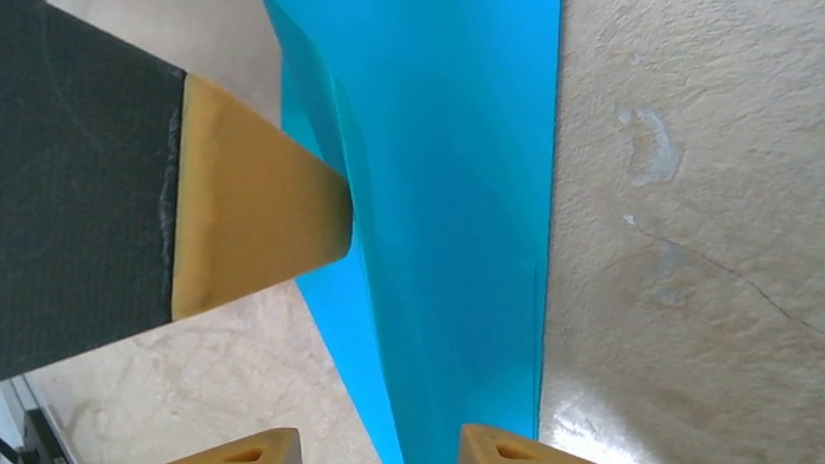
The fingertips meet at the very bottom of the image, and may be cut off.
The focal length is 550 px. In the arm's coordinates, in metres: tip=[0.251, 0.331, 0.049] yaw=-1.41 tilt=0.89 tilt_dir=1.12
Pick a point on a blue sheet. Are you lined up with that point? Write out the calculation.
Blue sheet: at (418, 31)
Spot straight below the gripper: (500, 408)
Offset right in the image: about -0.019 m
Offset up in the image: about 0.086 m
Image right, in the arm's axes = (cos(yaw), sin(yaw)) = (cos(-1.41), sin(-1.41)) = (0.160, -0.987)
Image up, in the arm's axes = (-sin(yaw), cos(yaw)) = (0.987, 0.160)
Move = offset right * image right + offset up * image up = -0.019 * (0.160, -0.987) + 0.086 * (0.987, 0.160) = (0.082, 0.033) m
Goal = tip + move = (0.251, 0.331) + (0.082, 0.033) = (0.333, 0.364) m
Length of the move = sqrt(0.082^2 + 0.033^2) = 0.088 m
Lined up (within 0.02 m)? 0.088 >= 0.02, so no
